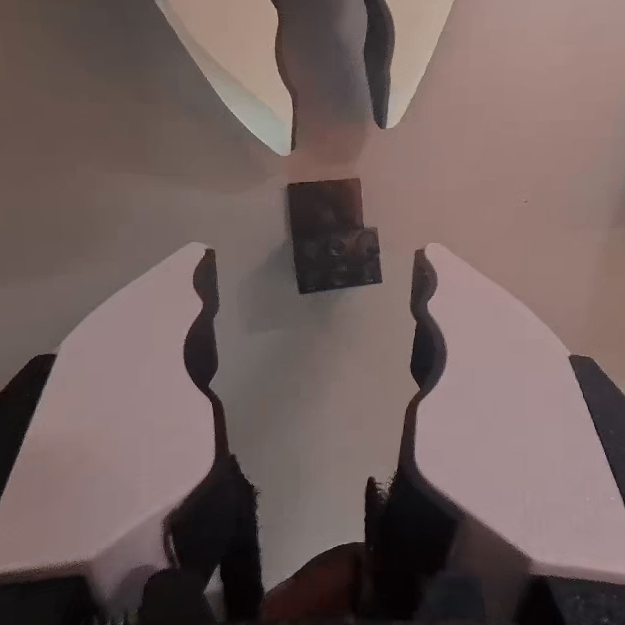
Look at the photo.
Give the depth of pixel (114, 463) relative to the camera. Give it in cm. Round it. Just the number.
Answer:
8
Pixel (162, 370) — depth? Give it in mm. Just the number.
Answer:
90
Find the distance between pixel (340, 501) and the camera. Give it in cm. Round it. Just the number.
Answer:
20
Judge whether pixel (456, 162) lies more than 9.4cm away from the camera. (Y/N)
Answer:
Y
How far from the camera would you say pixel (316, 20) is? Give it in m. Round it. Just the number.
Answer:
0.17
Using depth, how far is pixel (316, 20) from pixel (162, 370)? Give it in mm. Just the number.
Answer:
135
